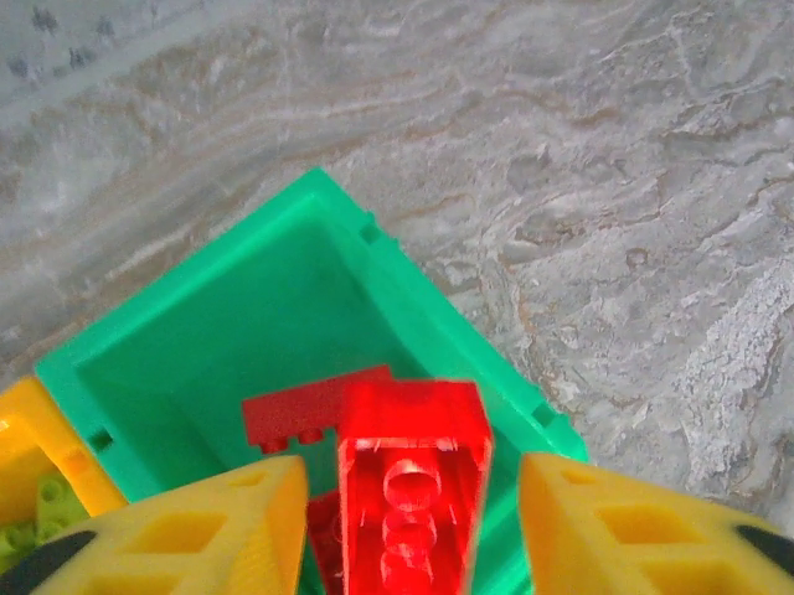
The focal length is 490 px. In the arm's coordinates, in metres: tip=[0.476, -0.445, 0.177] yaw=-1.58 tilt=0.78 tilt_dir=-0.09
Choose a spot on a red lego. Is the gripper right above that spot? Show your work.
Red lego: pixel (414, 485)
Where the gripper would land: (409, 481)
Gap right in the picture ~ 0.000 m
Gap up in the picture ~ 0.000 m
Picture right, in the arm's axes = (cos(yaw), sin(yaw)) = (cos(-1.58), sin(-1.58)) = (-0.009, -1.000)
Picture up, in the arm's axes = (-sin(yaw), cos(yaw)) = (1.000, -0.009)
Move = gap right * picture right + gap up * picture up = 0.000 * (-0.009, -1.000) + 0.000 * (1.000, -0.009) = (0.000, 0.000) m
Target = tip + move = (0.476, -0.445) + (0.000, 0.000) = (0.476, -0.445) m
Length of the move = sqrt(0.000**2 + 0.000**2) = 0.000 m
Lined up (within 0.02 m)? 0.000 < 0.02, so yes
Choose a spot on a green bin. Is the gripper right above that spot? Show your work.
Green bin: pixel (248, 310)
Where the gripper would land: (409, 481)
Gap right in the picture ~ -0.064 m
Gap up in the picture ~ 0.067 m
Picture right, in the arm's axes = (cos(yaw), sin(yaw)) = (cos(-1.58), sin(-1.58)) = (-0.009, -1.000)
Picture up, in the arm's axes = (-sin(yaw), cos(yaw)) = (1.000, -0.009)
Move = gap right * picture right + gap up * picture up = -0.064 * (-0.009, -1.000) + 0.067 * (1.000, -0.009) = (0.068, 0.063) m
Target = tip + move = (0.476, -0.445) + (0.068, 0.063) = (0.544, -0.382) m
Length of the move = sqrt(0.068**2 + 0.063**2) = 0.093 m
Lined up (within 0.02 m)? 0.093 >= 0.02, so no
